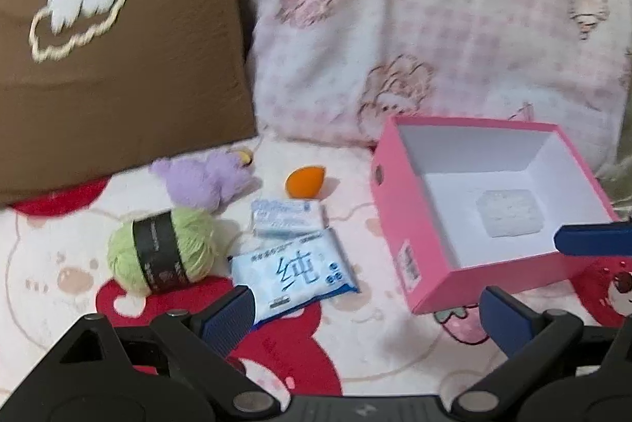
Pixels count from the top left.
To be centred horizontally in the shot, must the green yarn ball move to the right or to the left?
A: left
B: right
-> B
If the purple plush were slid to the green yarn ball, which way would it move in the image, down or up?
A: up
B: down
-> B
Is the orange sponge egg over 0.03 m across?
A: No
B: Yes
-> B
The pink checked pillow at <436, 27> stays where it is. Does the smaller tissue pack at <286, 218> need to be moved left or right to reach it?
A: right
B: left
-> A
